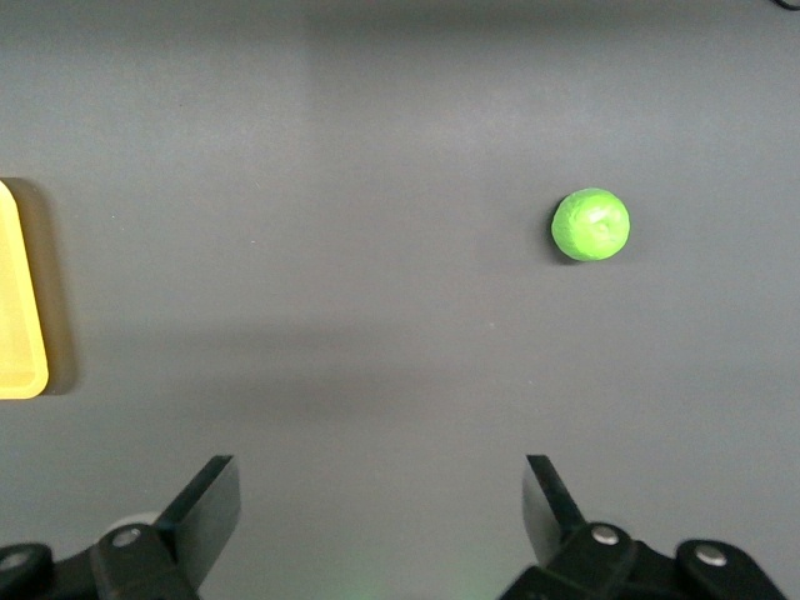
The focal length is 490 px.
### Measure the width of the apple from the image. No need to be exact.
Best guess: 8 cm.

